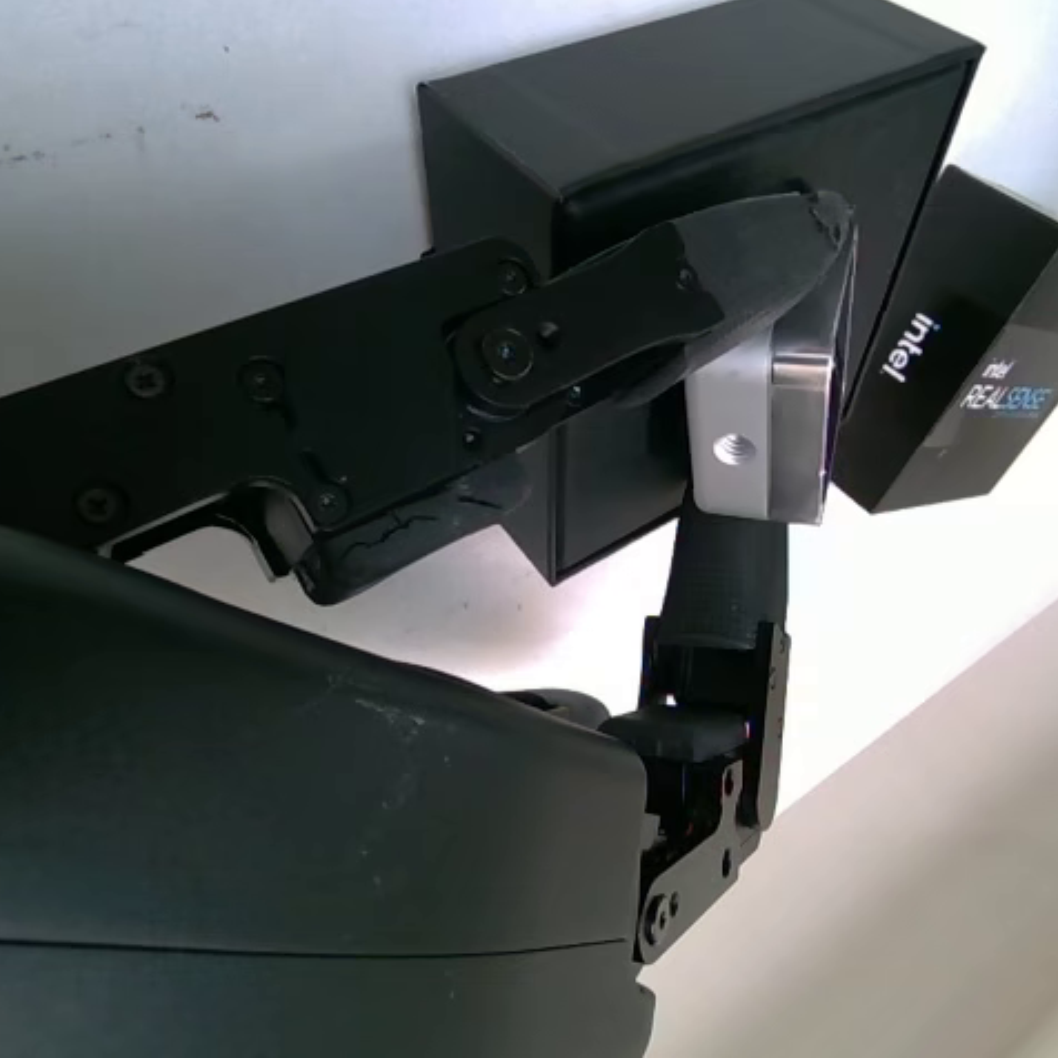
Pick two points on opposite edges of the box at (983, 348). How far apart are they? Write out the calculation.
True size ~ 8.9 cm
Opposite edges: (900, 507), (1052, 218)
Size in the image = sqrt((1052 - 900)**2 + (507 - 218)**2) = 327 px
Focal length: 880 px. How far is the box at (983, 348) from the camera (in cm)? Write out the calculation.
Distance = focal length * true size / size in the image = 880 * 8.9 / 327 = 24.0 cm
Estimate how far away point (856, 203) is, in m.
0.15
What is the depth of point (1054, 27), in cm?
22.2
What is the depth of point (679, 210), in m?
0.12
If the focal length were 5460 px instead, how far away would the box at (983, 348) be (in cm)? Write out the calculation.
Distance = focal length * true size / size in the image = 5460 * 8.9 / 327 = 148.6 cm
